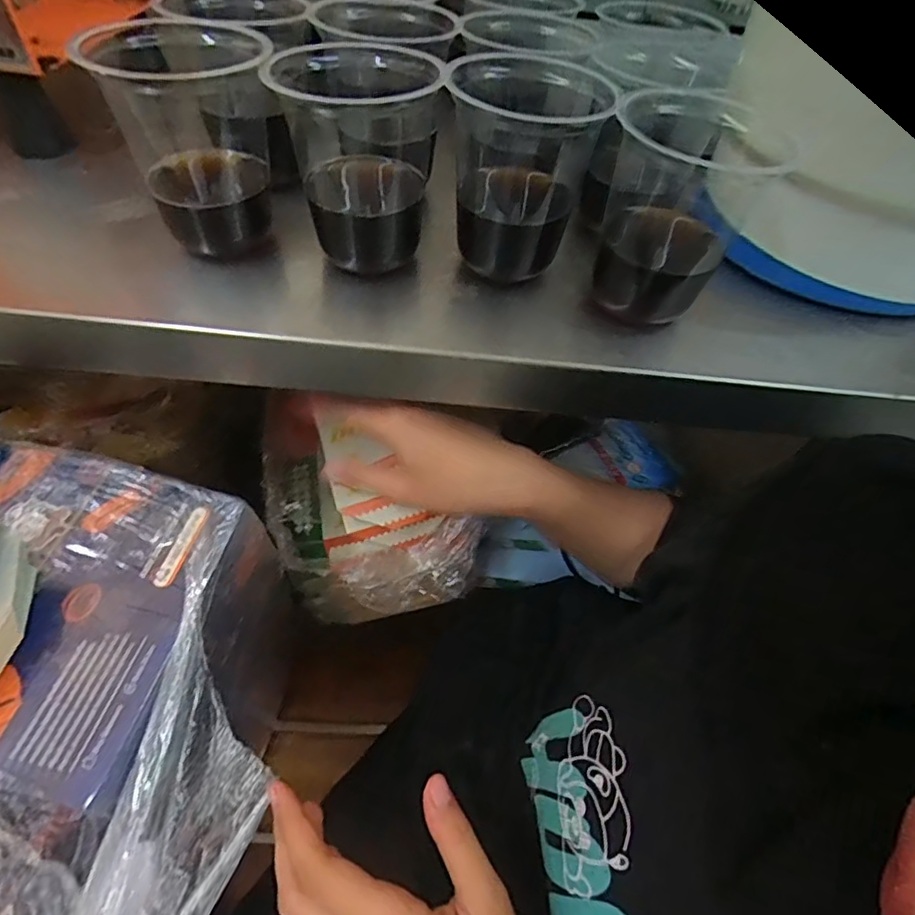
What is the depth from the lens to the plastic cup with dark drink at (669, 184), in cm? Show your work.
Edges: (664, 88), (664, 326)
Actual size across the view ≈ 13.2 cm
Apparent size = 326 - 88 = 238 px
Focal length ≈ 540 px
Depth = focal length × actual size / apparent size = 540 × 13.2 / 238 = 29.9 cm
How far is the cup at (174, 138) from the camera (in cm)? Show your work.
Edges: (197, 22), (198, 258)
Actual size across the view ≈ 13.1 cm
Apparent size = √((198 - 197)² + (258 - 22)²) = 236 px
Depth = focal length × actual size / apparent size = 540 × 13.1 / 236 = 30.0 cm
